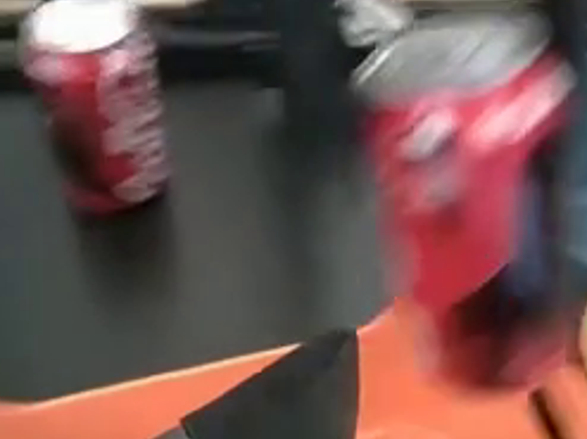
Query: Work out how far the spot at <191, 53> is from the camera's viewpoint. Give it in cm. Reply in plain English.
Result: In this image, the depth of the spot at <191, 53> is roughly 64.3 cm.
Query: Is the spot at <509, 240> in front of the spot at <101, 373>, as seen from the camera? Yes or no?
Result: Yes.
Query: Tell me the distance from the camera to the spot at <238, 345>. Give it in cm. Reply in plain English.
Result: The camera is separated from the spot at <238, 345> by 45.8 cm.
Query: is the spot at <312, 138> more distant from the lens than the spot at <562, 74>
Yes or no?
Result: Yes.
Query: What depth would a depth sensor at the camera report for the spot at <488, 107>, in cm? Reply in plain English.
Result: The distance from the camera to the spot at <488, 107> is 20.5 cm.
